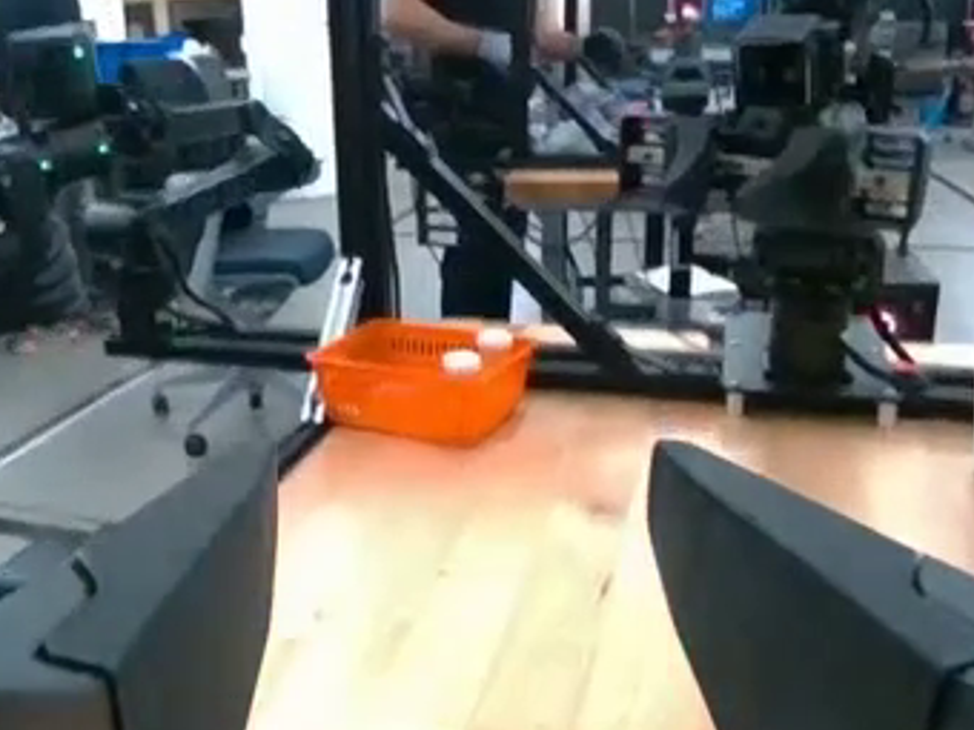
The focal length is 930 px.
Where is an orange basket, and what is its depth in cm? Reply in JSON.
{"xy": [388, 387], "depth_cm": 68.8}
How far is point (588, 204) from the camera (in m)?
1.90
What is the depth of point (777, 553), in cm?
7.8
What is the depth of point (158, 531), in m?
0.08
